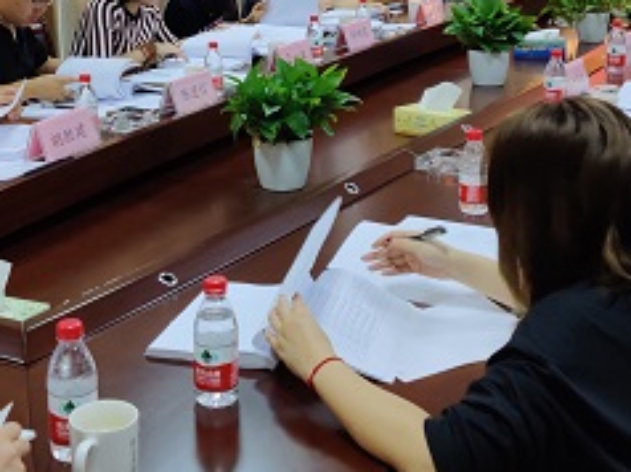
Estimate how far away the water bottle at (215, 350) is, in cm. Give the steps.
Opposite edges: (216, 274), (215, 409)
True span ≈ 19.3 cm
Span in pixels = √((216 - 215)² + (409 - 274)²) = 135 px
Focal length ≈ 1240 px
Depth = focal length × true span / span in pixels = 1240 × 19.3 / 135 = 177.3 cm
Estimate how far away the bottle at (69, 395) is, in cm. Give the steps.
Opposite edges: (69, 316), (69, 462)
True span ≈ 19.1 cm
Span in pixels = 462 - 316 = 146 px
Depth = focal length × true span / span in pixels = 1240 × 19.1 / 146 = 162.2 cm
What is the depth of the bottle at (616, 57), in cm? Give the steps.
Opposite edges: (618, 18), (615, 86)
True span ≈ 21.9 cm
Span in pixels = √((618 - 615)² + (86 - 18)²) = 68 px
Depth = focal length × true span / span in pixels = 1240 × 21.9 / 68 = 399.4 cm
